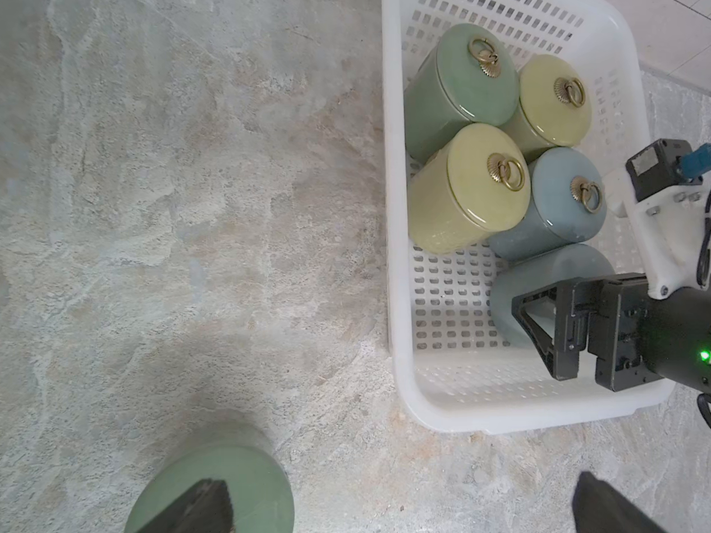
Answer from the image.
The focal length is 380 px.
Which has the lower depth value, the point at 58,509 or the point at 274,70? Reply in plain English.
The point at 58,509.

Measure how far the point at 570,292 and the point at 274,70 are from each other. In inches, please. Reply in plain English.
Roughly 11.4 inches in a straight line.

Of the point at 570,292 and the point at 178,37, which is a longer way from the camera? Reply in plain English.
The point at 178,37 is further.

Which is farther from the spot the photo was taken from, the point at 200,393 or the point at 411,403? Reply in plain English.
The point at 200,393 lies farther out.

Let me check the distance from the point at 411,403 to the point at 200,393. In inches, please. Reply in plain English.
Looks like 6.0 inches.

